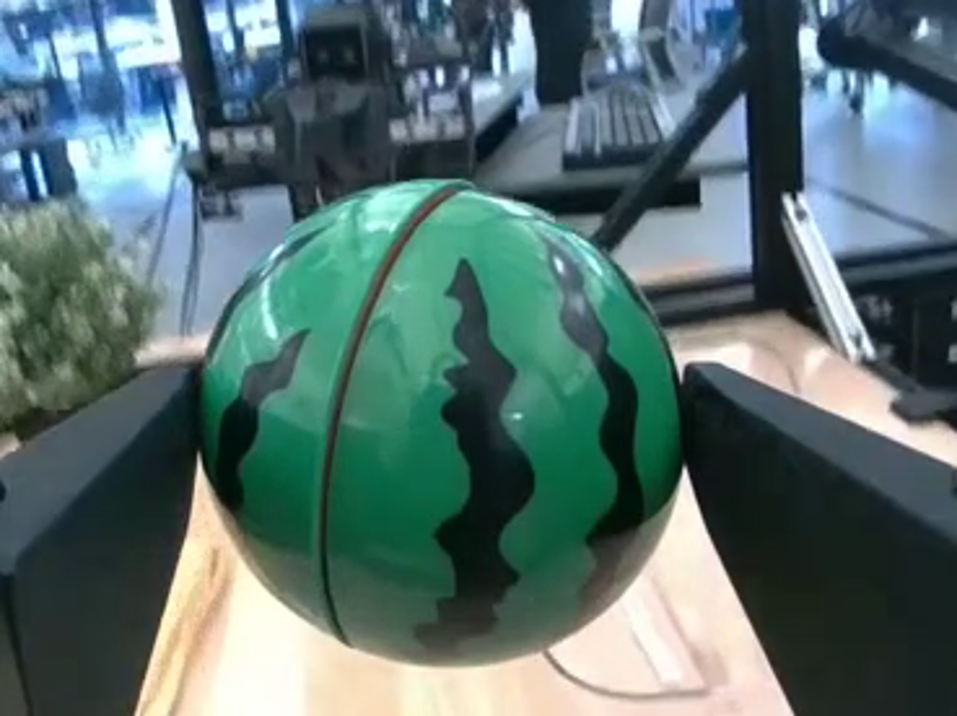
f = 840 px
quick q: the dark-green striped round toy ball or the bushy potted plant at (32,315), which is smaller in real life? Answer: dark-green striped round toy ball
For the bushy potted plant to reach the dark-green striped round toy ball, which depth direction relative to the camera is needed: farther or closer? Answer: closer
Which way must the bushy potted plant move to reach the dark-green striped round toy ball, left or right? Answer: right
